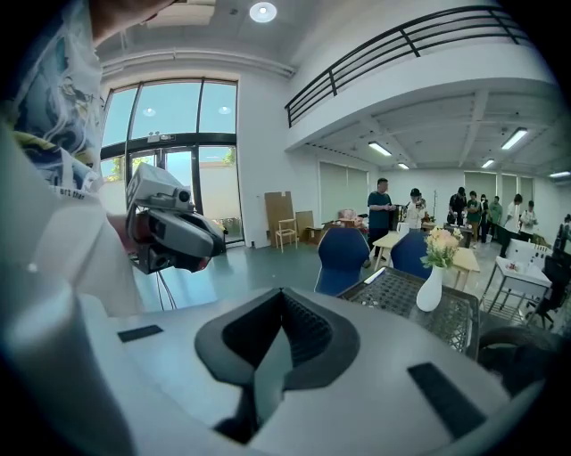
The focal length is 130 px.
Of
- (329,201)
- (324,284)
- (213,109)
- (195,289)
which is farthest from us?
(329,201)

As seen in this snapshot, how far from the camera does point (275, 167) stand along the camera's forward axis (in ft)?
10.822

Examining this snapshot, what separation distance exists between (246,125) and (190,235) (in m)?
3.699

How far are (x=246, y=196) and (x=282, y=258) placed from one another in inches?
65.50

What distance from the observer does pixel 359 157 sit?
4.537 m

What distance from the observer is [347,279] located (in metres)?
1.070

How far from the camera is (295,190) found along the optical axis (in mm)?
3697

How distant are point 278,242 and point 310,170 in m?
2.324

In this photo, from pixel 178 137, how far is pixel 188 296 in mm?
3298

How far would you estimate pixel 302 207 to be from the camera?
12.707 feet

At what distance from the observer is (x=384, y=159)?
438.4 centimetres

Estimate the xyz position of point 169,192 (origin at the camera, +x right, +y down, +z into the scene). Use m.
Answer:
(-0.156, -0.043, 0.146)

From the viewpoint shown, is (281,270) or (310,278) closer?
(310,278)

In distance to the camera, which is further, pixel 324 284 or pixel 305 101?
pixel 305 101

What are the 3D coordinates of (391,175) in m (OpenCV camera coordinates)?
(4.739, -2.259, 4.974)

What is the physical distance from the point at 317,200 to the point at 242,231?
2.418 meters

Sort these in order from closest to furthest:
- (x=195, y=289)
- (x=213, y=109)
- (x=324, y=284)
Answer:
(x=324, y=284), (x=195, y=289), (x=213, y=109)

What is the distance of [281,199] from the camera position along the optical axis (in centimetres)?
326.6

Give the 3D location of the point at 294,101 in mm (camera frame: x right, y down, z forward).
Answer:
(234, -3204, 2755)

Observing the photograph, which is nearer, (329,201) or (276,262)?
(276,262)

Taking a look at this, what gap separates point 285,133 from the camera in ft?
10.620

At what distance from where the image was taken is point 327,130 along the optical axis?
2203mm

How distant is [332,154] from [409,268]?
14.289ft
